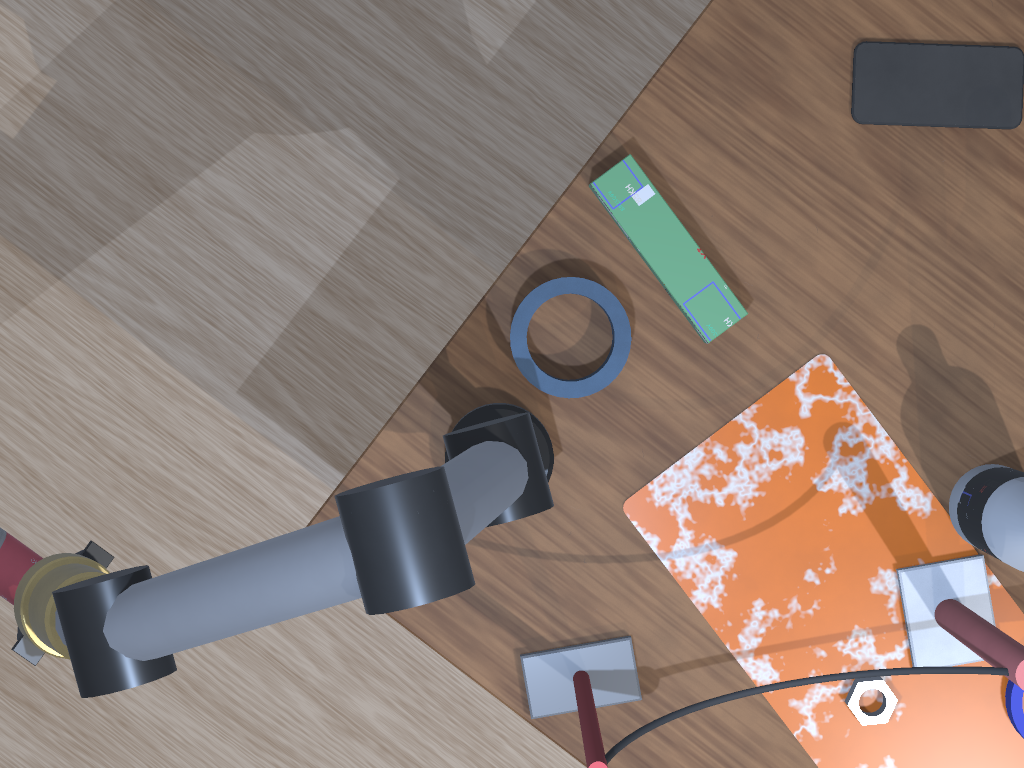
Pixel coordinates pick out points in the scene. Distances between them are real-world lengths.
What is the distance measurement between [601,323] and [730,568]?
245mm

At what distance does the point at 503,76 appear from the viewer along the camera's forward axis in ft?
9.962

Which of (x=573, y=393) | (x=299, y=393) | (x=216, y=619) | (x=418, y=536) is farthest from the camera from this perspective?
(x=299, y=393)

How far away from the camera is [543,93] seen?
9.964ft

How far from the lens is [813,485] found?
7.035ft

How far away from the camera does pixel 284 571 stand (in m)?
1.595

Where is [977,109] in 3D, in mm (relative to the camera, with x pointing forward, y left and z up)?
(2126, -408, 240)

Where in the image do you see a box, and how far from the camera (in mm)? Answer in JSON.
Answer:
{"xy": [668, 249], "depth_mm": 2100}

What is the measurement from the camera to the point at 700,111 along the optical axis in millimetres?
2135

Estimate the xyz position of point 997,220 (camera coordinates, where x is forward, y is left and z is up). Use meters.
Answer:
(2.138, -0.427, 0.144)

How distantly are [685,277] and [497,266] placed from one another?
96.1 cm

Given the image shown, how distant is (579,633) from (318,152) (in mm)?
1069

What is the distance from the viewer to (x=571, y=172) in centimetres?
304.1

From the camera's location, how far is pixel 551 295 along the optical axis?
2.092 meters

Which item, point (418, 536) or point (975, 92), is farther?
point (975, 92)

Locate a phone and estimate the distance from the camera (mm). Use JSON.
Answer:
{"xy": [937, 85], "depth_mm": 2126}

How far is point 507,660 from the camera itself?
7.060 feet

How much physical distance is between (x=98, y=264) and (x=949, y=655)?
52.74 inches

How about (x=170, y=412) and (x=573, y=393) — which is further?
(x=170, y=412)
